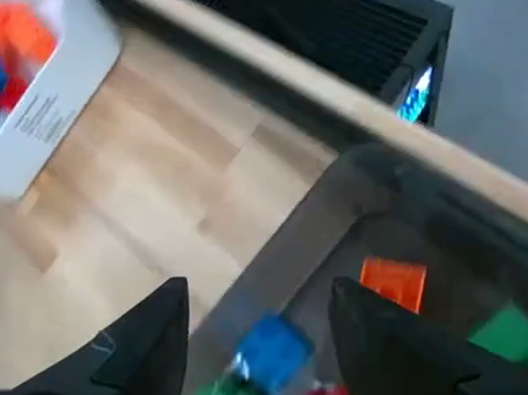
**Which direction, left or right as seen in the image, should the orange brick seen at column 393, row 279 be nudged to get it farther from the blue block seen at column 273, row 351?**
Right

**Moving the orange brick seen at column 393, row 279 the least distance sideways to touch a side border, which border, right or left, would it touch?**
Right

